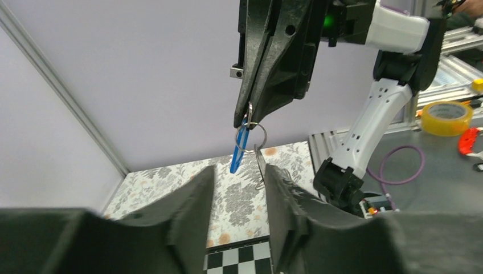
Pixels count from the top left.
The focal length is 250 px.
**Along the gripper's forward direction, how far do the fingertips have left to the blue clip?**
0.037 m.

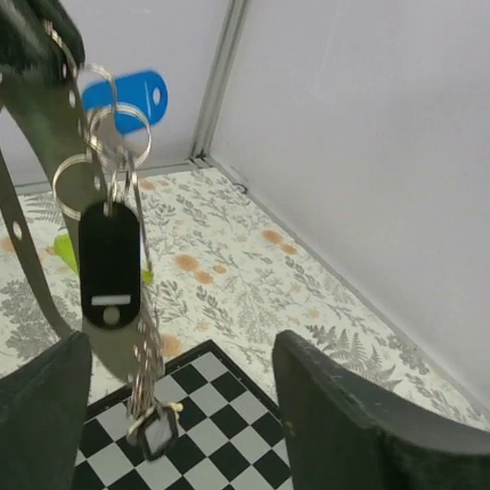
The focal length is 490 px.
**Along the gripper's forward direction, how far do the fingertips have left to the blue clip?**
0.100 m.

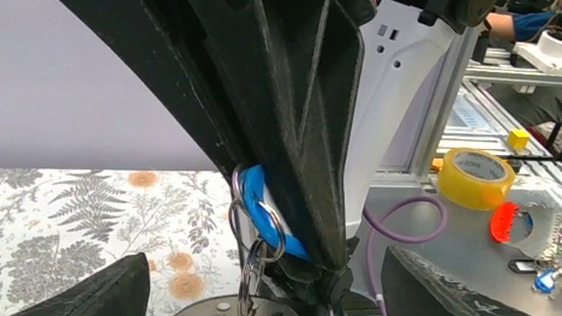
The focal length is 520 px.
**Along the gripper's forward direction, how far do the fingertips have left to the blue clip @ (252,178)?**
0.006 m.

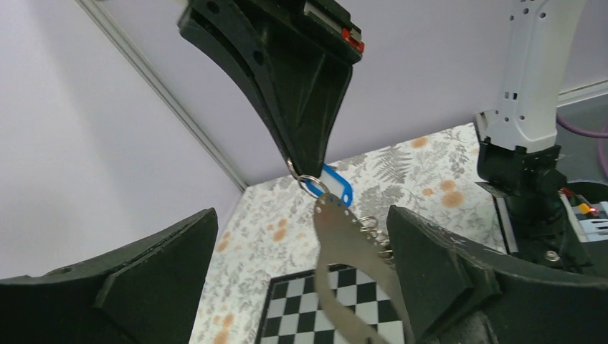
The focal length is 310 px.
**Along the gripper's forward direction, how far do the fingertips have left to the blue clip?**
0.050 m.

